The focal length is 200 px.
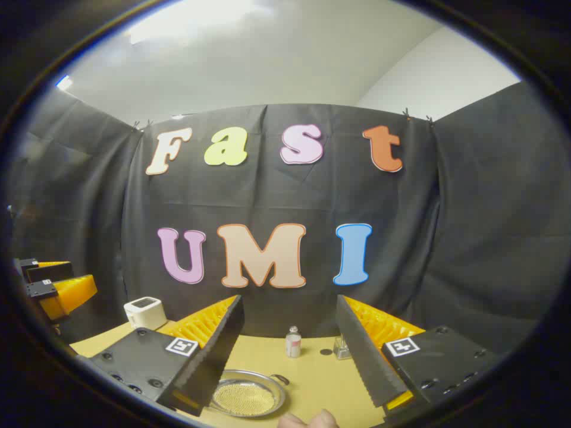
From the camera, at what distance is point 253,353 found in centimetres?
60.7

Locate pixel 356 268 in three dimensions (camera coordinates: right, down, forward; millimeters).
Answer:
(310, 273, 767)

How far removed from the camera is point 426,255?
71.2 centimetres

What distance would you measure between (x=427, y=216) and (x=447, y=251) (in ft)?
0.759

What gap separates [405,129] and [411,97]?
634mm

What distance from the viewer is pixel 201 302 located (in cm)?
76.5

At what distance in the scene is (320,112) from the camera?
902 millimetres

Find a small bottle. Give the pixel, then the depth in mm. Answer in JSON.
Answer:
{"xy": [294, 342], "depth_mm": 570}

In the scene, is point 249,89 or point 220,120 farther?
point 249,89

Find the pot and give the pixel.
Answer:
(245, 393)

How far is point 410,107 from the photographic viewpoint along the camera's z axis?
105.5 cm

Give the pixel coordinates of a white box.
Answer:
[145, 312]

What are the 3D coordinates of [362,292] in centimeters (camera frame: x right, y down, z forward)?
(34.5, 40.1, 74.9)

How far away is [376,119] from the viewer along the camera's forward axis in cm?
88.8

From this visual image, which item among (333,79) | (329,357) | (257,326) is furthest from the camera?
(333,79)

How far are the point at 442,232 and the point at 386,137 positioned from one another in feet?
2.099

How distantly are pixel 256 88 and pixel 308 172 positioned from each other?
5.168 feet

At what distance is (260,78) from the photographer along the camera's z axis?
151.8cm

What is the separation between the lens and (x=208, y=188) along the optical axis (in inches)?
32.28

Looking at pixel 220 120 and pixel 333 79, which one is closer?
pixel 220 120
